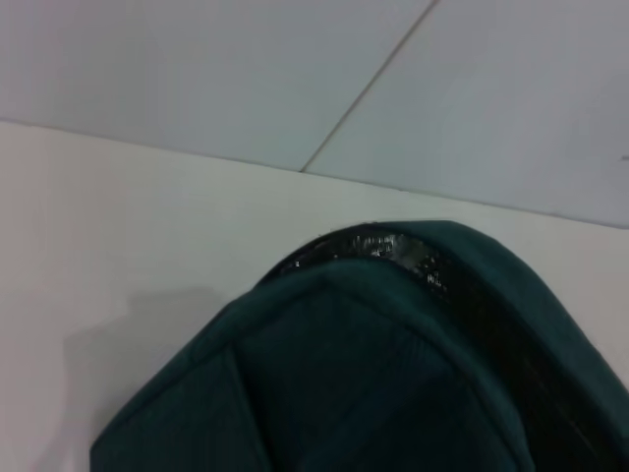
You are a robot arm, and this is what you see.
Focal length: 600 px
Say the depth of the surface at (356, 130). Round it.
49 cm.
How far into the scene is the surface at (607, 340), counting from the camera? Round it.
64 cm.
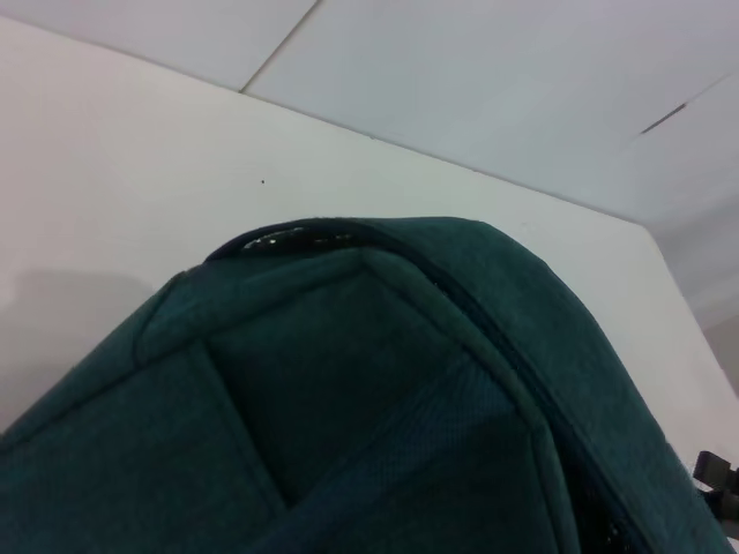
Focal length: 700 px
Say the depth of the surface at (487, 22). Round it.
45 cm.
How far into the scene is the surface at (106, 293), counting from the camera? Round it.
32 cm.
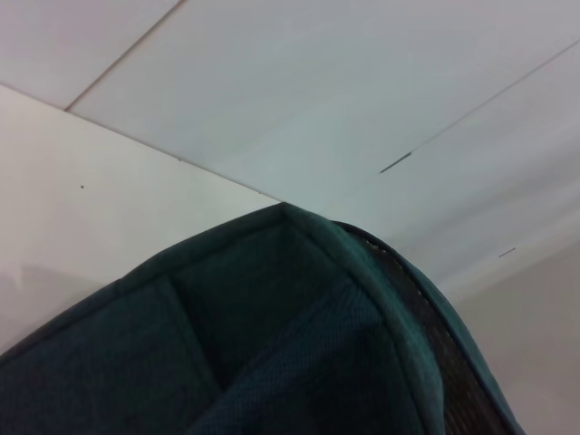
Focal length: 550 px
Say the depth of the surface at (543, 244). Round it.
141 cm.
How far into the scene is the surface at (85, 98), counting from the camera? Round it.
40 cm.
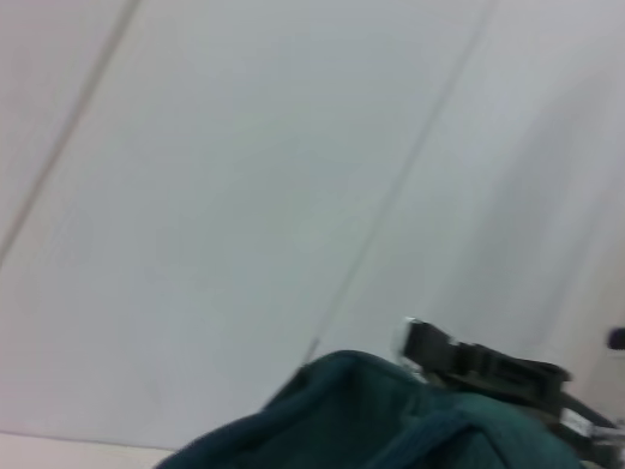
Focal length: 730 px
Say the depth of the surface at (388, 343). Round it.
87 cm.
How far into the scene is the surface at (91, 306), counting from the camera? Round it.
53 cm.
